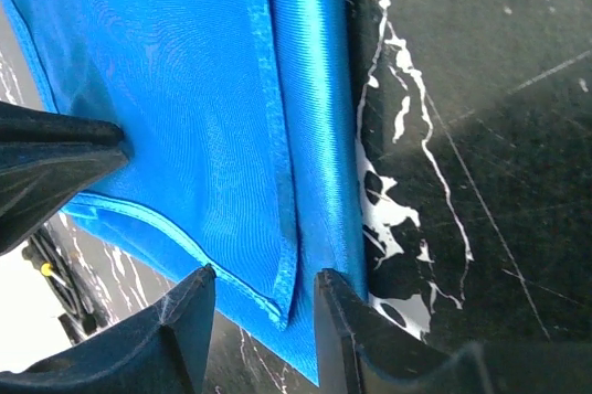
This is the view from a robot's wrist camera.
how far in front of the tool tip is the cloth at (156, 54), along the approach 79 millimeters
